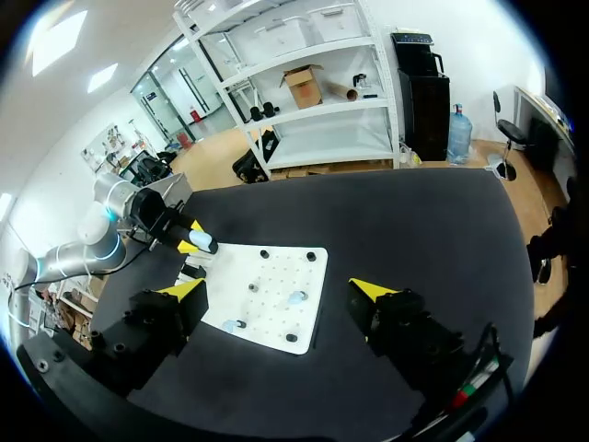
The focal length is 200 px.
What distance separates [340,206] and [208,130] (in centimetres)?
424.4

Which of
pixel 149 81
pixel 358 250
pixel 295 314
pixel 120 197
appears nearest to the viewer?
pixel 295 314

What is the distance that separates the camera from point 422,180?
0.30m

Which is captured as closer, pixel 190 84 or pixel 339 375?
pixel 339 375

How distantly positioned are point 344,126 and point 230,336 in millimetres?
1849

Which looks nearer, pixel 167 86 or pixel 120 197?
pixel 120 197

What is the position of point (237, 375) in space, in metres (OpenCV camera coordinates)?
(-0.065, 0.229, 0.202)

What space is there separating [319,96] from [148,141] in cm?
405.6

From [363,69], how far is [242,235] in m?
1.60

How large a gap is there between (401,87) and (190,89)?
11.801 ft

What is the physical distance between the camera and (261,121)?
1337 millimetres

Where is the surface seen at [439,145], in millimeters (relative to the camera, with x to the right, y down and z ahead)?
(1185, -530, 1051)

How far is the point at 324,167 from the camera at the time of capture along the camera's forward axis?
158.5 cm

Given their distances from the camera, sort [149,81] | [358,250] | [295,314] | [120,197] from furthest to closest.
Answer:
[149,81] → [120,197] → [358,250] → [295,314]

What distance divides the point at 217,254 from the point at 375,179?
0.34 m

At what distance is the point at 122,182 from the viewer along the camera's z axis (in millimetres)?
344

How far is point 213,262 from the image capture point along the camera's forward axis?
355 millimetres

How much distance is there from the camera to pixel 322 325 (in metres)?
0.22

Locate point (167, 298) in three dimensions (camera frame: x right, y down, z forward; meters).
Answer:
(-0.050, 0.037, 0.068)

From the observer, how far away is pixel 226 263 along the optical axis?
34.0cm

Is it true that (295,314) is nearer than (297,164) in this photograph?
Yes

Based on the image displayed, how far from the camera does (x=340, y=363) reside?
0.18 metres

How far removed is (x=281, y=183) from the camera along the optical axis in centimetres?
44.4
